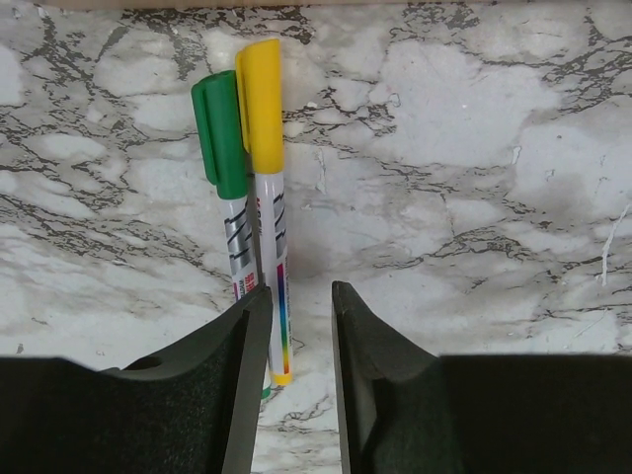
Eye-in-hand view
Measuring x from the photo's centre, increasing to the right, is the green cap seen at 215,104's horizontal error negative or positive?
negative

To hide the green cap seen at 215,104, which half of the photo should you cover, the left or right?
left

